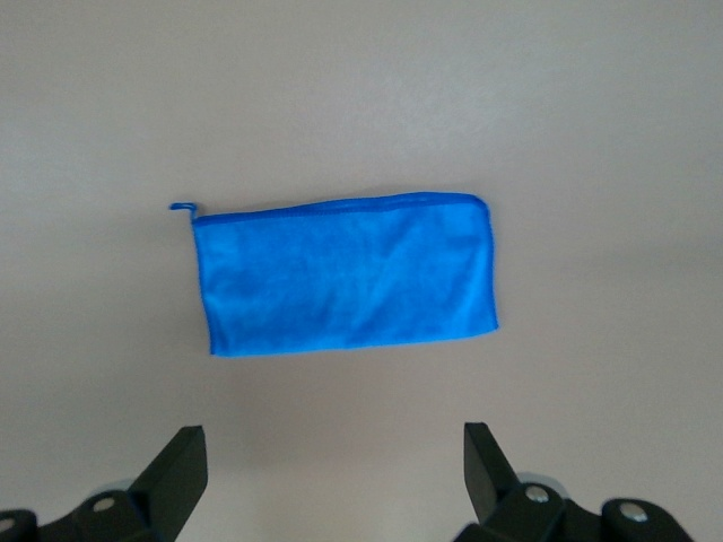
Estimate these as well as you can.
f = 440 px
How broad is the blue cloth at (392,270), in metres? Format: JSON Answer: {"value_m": 0.151}
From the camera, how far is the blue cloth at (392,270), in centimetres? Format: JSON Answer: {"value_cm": 43.1}
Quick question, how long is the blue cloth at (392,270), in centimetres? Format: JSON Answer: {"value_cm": 28.9}
